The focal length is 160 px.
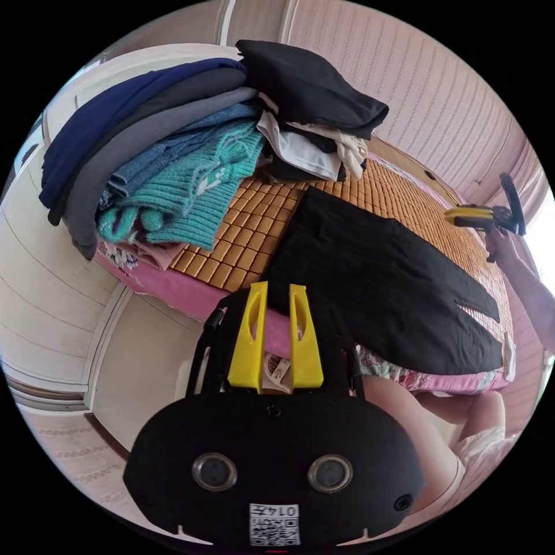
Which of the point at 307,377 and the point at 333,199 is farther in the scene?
the point at 333,199

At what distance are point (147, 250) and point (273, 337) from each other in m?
0.246

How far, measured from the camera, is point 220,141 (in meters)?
0.158

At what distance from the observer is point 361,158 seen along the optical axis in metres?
0.298

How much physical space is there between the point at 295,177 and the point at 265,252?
227mm

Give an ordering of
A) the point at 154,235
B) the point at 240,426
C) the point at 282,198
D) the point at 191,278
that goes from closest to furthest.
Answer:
the point at 240,426 < the point at 154,235 < the point at 191,278 < the point at 282,198

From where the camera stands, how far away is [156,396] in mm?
553

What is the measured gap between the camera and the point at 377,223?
0.336m

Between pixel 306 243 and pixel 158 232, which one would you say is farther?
pixel 306 243

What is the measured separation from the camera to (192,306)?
26.4 cm

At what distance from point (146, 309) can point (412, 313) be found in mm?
1119

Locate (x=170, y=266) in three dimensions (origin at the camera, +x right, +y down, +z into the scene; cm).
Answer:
(-19.3, -3.0, 25.0)

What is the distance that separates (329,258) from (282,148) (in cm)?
23.3

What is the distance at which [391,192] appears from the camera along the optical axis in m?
0.463

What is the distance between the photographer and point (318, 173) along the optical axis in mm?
322

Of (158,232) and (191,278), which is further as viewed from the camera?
(191,278)

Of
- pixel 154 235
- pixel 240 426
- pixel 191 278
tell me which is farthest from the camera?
pixel 191 278

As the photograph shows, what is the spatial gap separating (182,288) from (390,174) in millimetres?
949

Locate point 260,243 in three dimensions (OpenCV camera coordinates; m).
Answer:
(-0.033, -0.071, 0.285)

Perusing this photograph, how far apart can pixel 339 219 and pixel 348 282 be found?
15.3cm

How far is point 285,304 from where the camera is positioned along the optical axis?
0.238 metres

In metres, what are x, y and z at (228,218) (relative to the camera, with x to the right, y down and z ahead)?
(-0.103, -0.133, 0.307)

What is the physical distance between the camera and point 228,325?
84 millimetres
